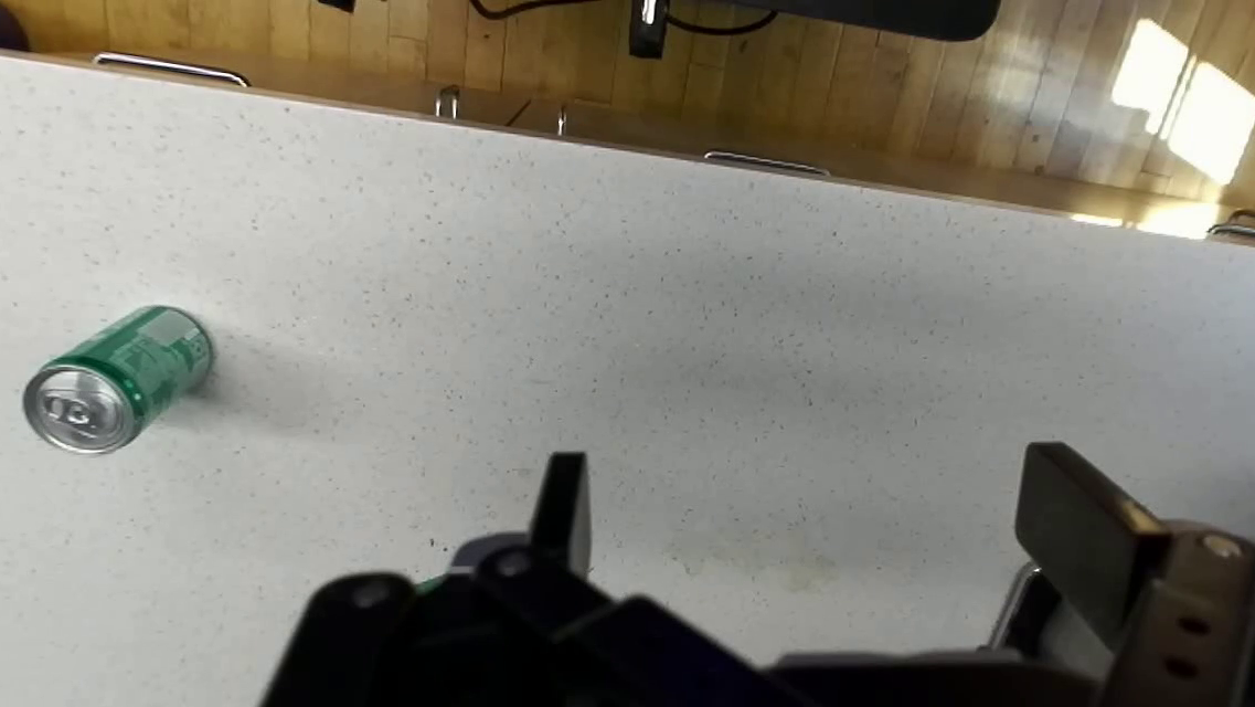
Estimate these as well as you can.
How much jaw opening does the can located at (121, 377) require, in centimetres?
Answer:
I'd say 6.1 cm.
